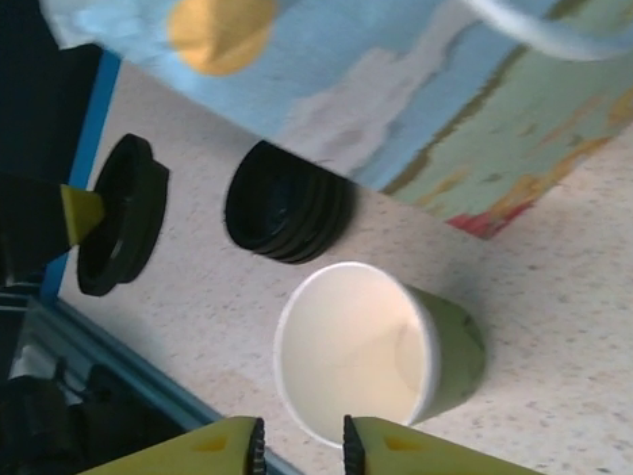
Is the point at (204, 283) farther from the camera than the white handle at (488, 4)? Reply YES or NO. YES
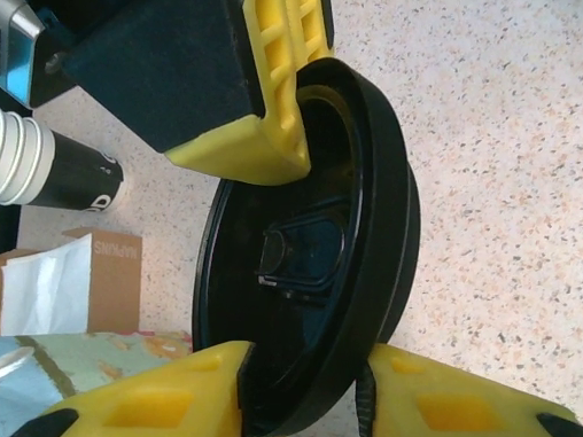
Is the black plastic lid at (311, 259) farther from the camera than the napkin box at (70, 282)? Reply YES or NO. NO
